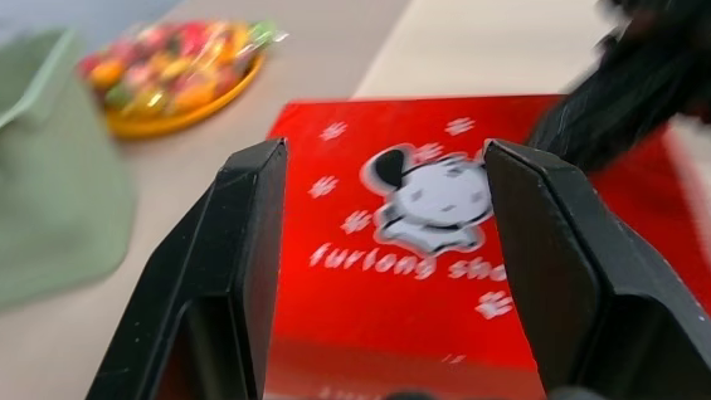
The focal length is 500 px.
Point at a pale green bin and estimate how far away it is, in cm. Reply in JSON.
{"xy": [37, 180], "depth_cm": 29.1}
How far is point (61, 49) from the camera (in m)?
0.342
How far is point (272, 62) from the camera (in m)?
0.576
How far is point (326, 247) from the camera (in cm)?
23.2
